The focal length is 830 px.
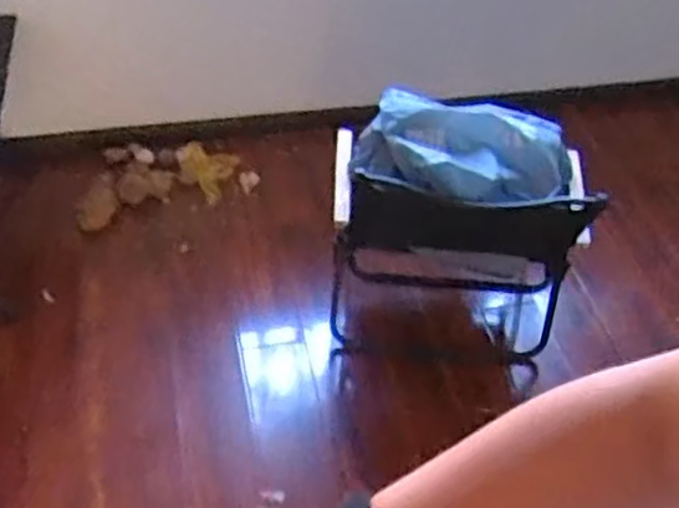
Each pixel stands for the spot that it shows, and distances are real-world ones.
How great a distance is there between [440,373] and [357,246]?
35.5 cm

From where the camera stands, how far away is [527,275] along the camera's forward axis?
181.4 cm

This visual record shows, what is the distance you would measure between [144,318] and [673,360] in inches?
68.68

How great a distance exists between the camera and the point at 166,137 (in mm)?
2355

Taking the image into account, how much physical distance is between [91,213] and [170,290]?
29.1 centimetres

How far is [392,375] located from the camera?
188.0 centimetres

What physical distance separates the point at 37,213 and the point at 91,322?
316 millimetres

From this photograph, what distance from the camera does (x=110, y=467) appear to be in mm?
1727

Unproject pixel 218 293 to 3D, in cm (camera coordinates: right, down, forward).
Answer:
(-30.5, 10.0, 212.8)

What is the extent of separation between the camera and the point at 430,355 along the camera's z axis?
1.93 meters

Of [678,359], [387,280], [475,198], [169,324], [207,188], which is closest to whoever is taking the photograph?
[678,359]

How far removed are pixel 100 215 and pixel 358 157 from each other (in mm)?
806

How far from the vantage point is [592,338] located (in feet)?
6.09

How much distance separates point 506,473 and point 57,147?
198.7 centimetres

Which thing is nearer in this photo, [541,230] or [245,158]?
[541,230]

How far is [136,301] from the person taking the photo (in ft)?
6.79

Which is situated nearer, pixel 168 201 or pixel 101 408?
pixel 101 408

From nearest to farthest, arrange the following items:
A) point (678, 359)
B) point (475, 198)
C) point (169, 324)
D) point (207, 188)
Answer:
point (678, 359)
point (475, 198)
point (169, 324)
point (207, 188)

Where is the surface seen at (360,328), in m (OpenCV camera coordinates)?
(0.049, 0.173, 1.928)

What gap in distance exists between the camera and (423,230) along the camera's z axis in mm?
1692

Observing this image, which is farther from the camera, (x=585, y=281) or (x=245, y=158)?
(x=245, y=158)

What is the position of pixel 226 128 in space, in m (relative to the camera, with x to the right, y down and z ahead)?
(-0.325, -0.365, 2.425)

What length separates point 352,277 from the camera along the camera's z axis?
1.90 metres
